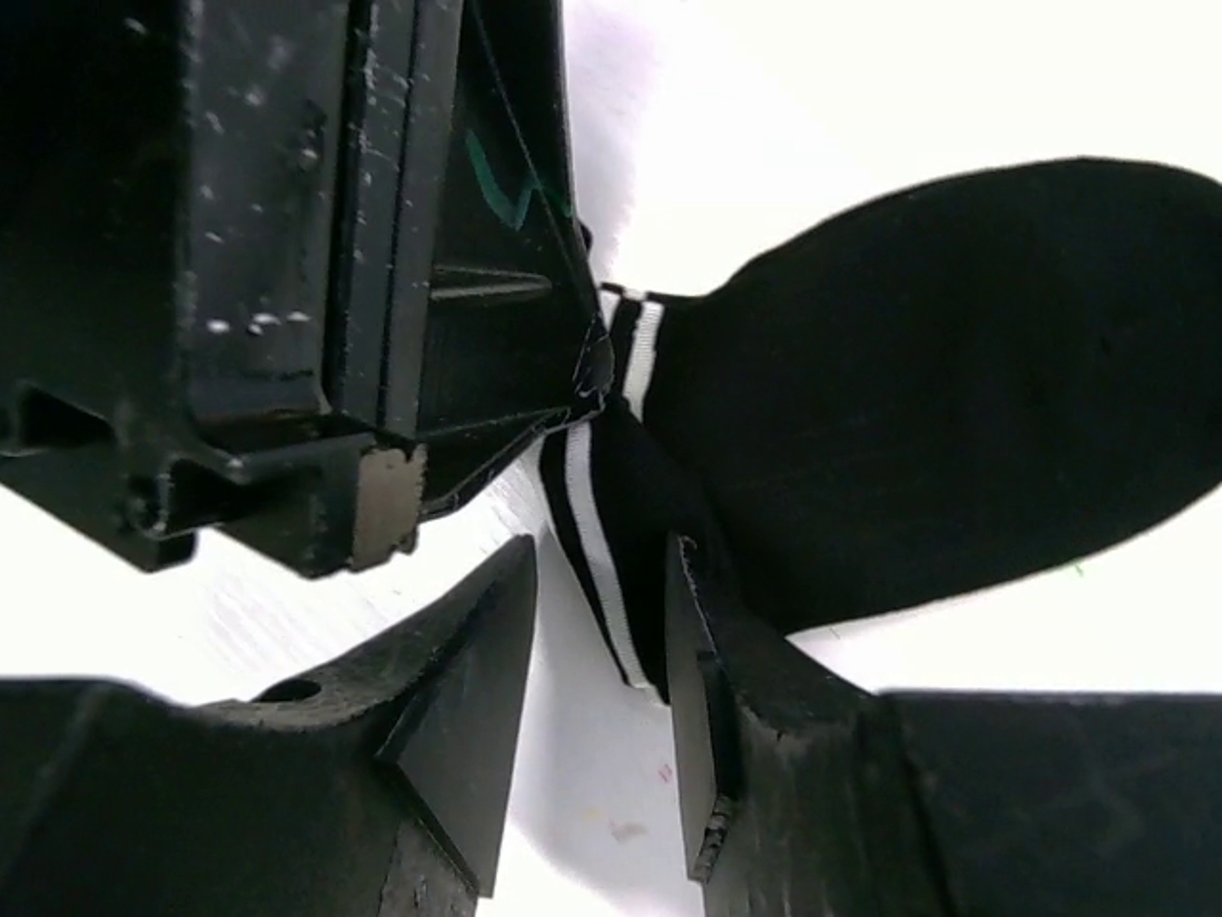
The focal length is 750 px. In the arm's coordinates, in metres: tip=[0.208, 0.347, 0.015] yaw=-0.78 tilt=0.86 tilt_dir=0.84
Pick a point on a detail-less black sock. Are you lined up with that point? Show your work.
Detail-less black sock: at (951, 392)
Spot straight below the gripper: (599, 547)
Offset right in the image ≈ 0.069 m
Offset up in the image ≈ 0.030 m
Image right, in the arm's axes = (cos(yaw), sin(yaw)) = (cos(-0.78), sin(-0.78)) = (0.711, -0.703)
Image up, in the arm's axes = (-sin(yaw), cos(yaw)) = (0.703, 0.711)
Move = offset right * image right + offset up * image up = 0.069 * (0.711, -0.703) + 0.030 * (0.703, 0.711) = (0.070, -0.027) m
New position = tip + move = (0.208, 0.347) + (0.070, -0.027) = (0.278, 0.320) m
Length of the move = sqrt(0.070^2 + (-0.027)^2) = 0.075 m
Lined up (within 0.02 m)? 0.075 >= 0.02, so no
